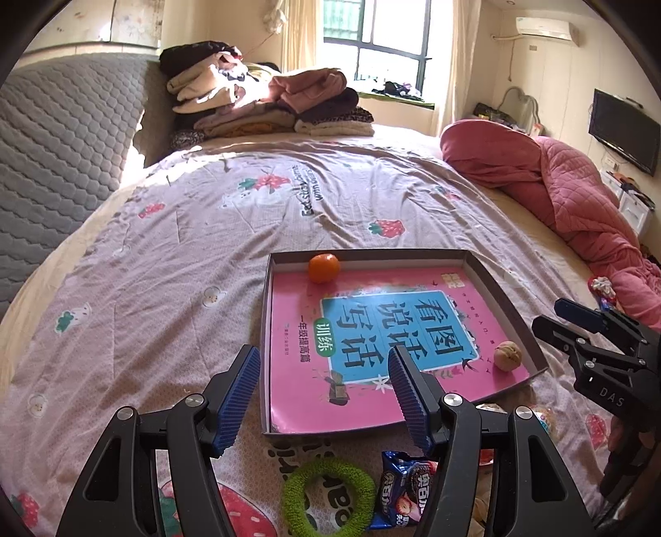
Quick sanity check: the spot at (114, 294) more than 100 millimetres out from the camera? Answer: yes
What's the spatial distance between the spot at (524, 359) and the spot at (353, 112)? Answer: Approximately 1231 millimetres.
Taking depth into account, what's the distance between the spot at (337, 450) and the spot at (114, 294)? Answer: Just about 349 millimetres.
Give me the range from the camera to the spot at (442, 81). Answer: 1987 millimetres or so.
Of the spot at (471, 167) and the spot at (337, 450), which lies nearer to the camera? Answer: The spot at (337, 450) is closest.
